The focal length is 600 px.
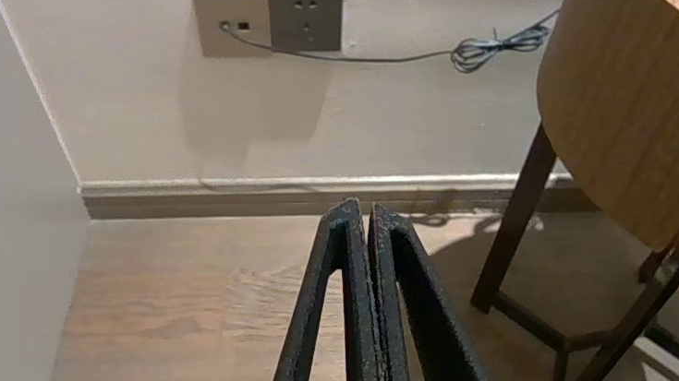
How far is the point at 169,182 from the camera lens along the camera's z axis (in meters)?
0.863

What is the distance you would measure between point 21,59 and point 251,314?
0.417m

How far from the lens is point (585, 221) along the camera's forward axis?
0.943 m

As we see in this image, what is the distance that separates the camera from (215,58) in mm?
714

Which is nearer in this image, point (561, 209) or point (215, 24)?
point (215, 24)

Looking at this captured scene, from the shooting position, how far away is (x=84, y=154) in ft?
2.667

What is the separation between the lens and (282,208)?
0.903 m

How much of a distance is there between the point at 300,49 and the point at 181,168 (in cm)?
26.0

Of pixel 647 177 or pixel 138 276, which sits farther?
pixel 138 276

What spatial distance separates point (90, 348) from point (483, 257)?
0.553 meters

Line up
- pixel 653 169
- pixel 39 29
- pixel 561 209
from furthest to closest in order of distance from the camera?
1. pixel 561 209
2. pixel 39 29
3. pixel 653 169

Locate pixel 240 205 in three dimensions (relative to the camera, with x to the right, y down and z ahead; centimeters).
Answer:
(-14.7, 2.3, 89.2)

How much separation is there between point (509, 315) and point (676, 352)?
20.6 cm

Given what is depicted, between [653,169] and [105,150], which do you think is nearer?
[653,169]

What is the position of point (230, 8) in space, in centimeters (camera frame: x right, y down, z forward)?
(-11.8, -19.6, 66.5)

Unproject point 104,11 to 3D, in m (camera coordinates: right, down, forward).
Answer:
(-0.256, -0.194, 0.662)

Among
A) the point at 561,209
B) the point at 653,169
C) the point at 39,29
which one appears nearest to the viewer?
the point at 653,169

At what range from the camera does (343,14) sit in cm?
68.5

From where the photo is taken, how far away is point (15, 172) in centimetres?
65.9

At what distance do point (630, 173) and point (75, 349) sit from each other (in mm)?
666

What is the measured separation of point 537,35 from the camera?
2.367 feet

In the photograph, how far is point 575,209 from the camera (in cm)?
95.4

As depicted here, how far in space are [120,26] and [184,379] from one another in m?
0.423
